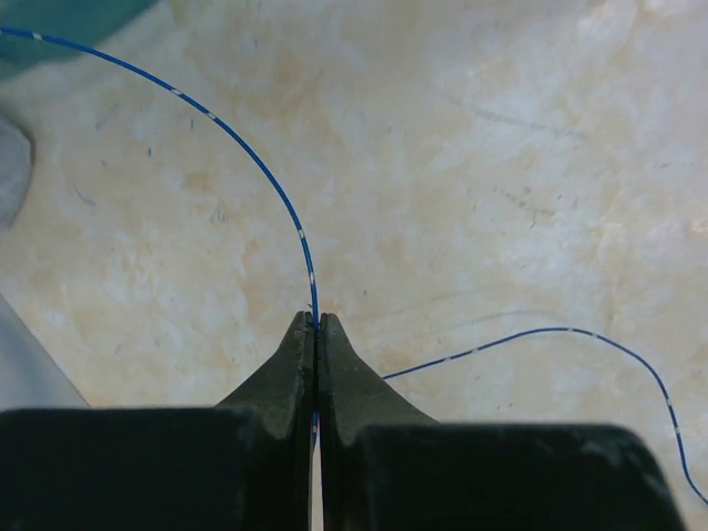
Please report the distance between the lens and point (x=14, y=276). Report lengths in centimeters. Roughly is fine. 32 centimeters
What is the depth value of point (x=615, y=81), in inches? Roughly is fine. 9 inches
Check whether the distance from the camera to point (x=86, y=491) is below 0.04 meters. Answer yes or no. Yes
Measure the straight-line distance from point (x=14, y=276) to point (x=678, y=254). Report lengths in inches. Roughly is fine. 16 inches
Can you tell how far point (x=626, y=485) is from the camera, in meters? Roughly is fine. 0.03 meters
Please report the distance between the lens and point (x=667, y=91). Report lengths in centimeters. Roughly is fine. 24 centimeters
